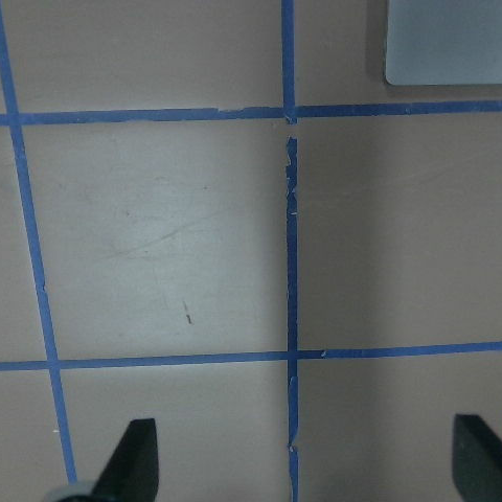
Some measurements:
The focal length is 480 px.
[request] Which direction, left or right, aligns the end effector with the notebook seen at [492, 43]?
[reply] Right, no doubt.
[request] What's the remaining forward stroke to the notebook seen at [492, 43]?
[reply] It's 27.4 centimetres.
